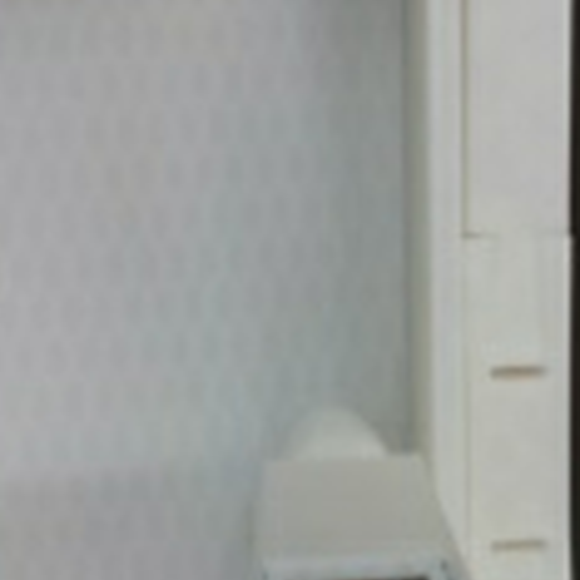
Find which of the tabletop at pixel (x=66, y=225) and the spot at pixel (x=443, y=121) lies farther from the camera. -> In this photo, of the tabletop at pixel (x=66, y=225) and the spot at pixel (x=443, y=121), the more distant one is the tabletop at pixel (x=66, y=225).
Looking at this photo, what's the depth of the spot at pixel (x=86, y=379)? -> The estimated depth of the spot at pixel (x=86, y=379) from the camera is 0.180m.
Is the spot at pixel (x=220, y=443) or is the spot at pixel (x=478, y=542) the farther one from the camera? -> Given the spot at pixel (x=220, y=443) and the spot at pixel (x=478, y=542), the farther one from the lens is the spot at pixel (x=220, y=443).
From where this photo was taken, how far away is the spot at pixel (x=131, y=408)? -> From the viewpoint of this photo, the spot at pixel (x=131, y=408) is 0.181m away.
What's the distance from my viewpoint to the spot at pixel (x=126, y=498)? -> Measured from the camera, the spot at pixel (x=126, y=498) is 0.181m away.
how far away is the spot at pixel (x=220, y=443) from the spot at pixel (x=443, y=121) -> Between the spot at pixel (x=443, y=121) and the spot at pixel (x=220, y=443), the distance is 0.066m.
